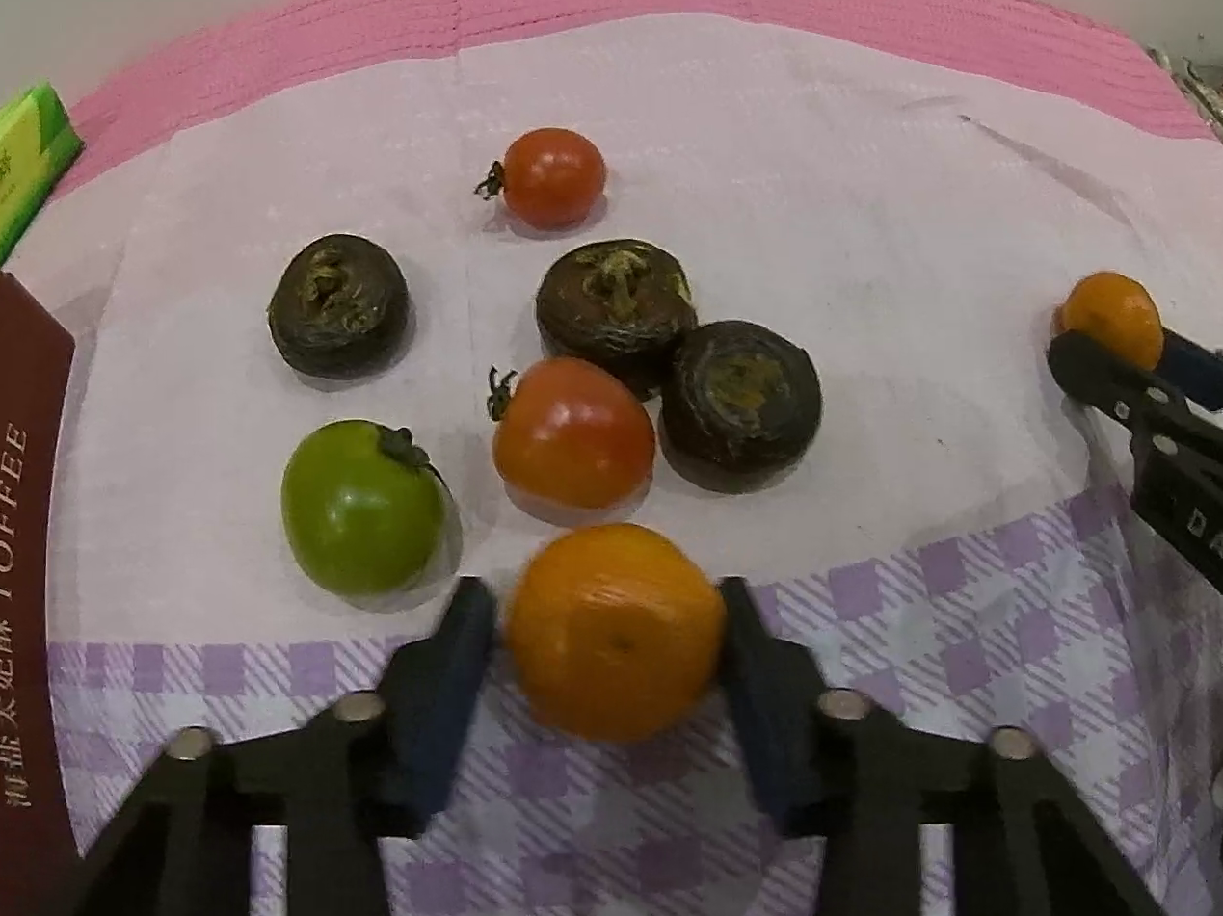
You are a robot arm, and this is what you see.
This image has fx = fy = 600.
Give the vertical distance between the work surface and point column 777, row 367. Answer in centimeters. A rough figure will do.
2
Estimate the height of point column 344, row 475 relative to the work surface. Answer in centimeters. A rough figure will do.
3
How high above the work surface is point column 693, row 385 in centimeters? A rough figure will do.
2
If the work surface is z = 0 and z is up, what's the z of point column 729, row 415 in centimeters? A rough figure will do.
2
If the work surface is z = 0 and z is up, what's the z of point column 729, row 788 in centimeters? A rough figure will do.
0
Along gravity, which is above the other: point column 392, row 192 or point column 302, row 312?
point column 302, row 312
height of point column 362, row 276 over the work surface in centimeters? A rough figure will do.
2
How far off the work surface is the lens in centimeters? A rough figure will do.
13
